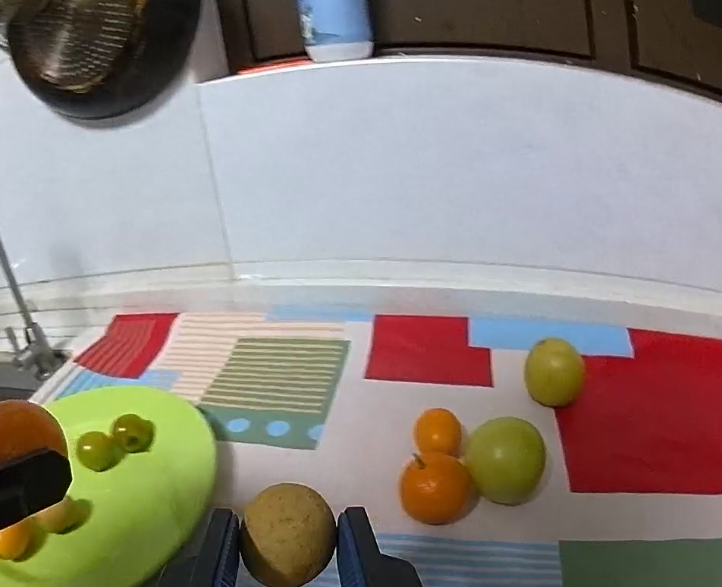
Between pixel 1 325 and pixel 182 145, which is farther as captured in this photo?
pixel 1 325

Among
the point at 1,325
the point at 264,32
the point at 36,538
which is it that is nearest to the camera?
the point at 36,538

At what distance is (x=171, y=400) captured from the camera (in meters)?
0.324

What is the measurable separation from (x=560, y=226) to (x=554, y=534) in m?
0.269

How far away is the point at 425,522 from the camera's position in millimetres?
232

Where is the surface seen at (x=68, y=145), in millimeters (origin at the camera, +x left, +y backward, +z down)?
(305, -424, -181)

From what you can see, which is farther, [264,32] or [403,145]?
[264,32]

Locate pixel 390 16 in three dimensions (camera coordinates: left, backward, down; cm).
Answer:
(-3.9, -40.1, -27.5)

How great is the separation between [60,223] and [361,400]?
41.0 cm

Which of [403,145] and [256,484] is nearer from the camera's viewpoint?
[256,484]

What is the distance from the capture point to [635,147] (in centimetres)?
35.3

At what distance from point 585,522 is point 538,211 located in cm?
26.3

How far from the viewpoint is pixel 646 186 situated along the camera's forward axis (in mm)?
365

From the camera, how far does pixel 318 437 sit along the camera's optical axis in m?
0.310

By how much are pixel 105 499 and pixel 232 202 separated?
29.4 centimetres

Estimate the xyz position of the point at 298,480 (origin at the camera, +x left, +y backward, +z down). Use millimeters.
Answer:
(38, -273, 116)

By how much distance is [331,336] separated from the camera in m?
0.420

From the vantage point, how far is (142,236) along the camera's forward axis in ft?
1.524

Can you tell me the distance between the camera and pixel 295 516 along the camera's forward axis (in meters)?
0.104

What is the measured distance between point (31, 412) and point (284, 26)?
1.406 ft

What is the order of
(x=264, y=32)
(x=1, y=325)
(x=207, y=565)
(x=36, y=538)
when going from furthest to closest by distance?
(x=1, y=325) > (x=264, y=32) > (x=36, y=538) > (x=207, y=565)

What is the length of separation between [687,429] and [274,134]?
1.384 feet

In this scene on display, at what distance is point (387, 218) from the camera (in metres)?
0.423
